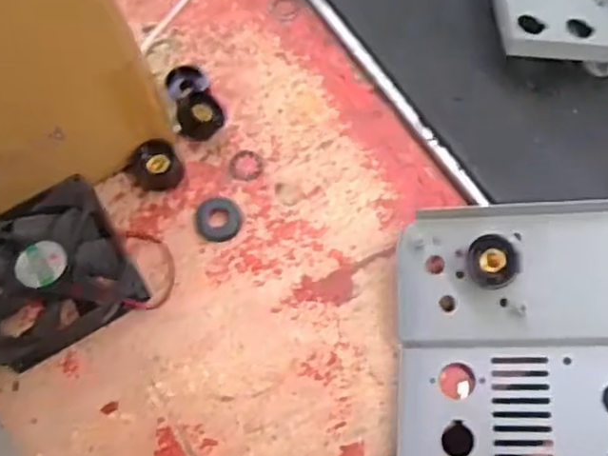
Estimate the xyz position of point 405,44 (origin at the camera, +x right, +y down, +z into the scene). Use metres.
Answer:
(0.075, -0.133, 0.509)

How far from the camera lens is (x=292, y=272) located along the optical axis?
1.511 feet

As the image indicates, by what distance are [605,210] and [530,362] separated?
101mm

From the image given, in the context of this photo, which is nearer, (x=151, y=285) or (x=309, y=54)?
(x=151, y=285)

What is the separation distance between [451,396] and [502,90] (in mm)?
217

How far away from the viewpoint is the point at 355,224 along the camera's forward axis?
47.0cm

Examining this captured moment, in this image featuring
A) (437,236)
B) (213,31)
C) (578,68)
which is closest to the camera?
(437,236)

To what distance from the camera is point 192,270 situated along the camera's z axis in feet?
1.54

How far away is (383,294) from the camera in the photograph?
44.8 centimetres

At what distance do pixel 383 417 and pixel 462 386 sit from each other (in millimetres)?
51

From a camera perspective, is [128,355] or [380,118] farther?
[380,118]

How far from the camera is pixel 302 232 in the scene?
47.2cm

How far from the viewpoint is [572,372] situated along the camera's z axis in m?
0.40

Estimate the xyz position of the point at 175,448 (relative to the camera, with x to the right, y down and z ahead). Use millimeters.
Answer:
(-75, 131, 426)

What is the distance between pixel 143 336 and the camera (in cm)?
45.6

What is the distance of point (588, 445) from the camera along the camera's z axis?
38.2cm

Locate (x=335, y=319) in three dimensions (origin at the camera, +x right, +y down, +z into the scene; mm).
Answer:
(21, 58, 447)

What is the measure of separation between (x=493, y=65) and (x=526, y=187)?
0.10 metres

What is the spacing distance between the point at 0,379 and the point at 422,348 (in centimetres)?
25.9

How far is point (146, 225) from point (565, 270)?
10.79 inches

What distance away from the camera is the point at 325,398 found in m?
0.43

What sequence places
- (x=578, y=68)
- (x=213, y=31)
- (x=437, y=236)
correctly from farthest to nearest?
(x=213, y=31) > (x=578, y=68) > (x=437, y=236)
